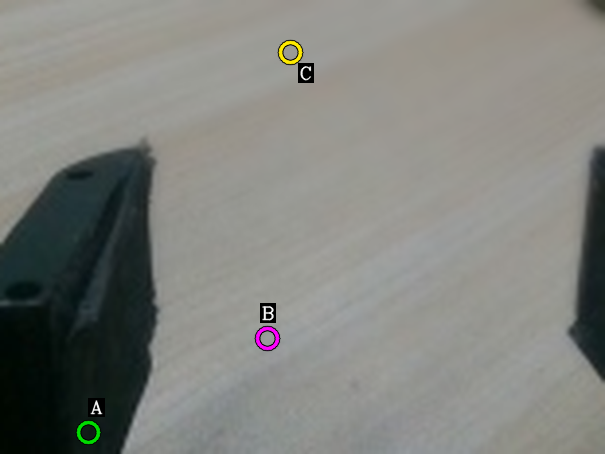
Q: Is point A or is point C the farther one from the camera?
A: point C
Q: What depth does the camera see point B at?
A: 138 mm
